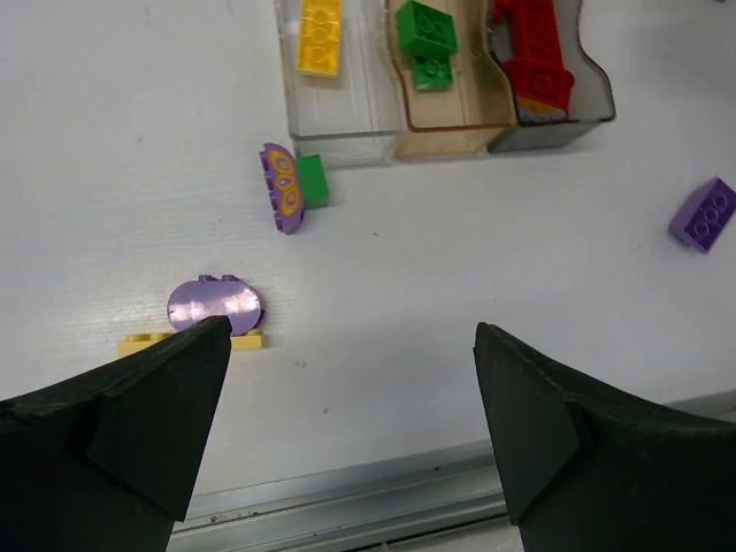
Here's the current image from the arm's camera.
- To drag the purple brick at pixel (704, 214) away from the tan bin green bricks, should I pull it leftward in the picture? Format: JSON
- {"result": "no"}
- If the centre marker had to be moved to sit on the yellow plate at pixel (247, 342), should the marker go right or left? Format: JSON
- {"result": "left"}
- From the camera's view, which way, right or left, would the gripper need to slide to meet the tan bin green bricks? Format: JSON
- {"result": "right"}
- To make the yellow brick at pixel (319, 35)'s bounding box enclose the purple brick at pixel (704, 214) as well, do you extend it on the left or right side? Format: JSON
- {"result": "right"}
